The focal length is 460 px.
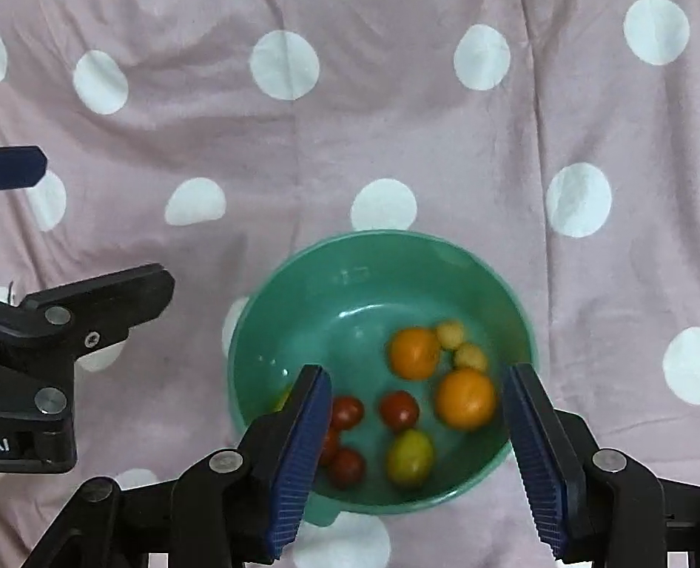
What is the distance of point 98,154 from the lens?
1.476 feet

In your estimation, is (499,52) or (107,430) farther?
(499,52)

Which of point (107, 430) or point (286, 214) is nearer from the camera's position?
point (107, 430)

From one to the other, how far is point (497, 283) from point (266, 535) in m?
0.272

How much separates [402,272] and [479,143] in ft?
0.579

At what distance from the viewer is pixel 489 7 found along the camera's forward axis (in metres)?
0.377

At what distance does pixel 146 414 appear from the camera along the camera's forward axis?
1.197 feet

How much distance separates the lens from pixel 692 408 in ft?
0.970

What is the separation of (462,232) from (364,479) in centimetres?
24.8

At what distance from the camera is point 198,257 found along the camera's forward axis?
43.6 centimetres

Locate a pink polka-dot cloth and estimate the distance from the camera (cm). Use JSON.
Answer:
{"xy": [423, 83], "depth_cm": 41.7}

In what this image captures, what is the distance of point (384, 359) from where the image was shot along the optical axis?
1.204ft

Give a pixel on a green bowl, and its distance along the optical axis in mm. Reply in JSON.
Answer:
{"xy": [305, 297], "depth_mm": 358}

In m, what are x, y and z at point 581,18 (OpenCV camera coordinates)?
(0.208, -0.249, 0.333)

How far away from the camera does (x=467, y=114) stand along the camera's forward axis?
0.433 metres

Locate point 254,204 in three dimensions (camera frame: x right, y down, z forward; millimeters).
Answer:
(-103, -83, 475)

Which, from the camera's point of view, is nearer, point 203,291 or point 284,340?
point 284,340

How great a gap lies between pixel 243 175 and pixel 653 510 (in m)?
0.471

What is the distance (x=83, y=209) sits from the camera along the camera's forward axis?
44.9 centimetres
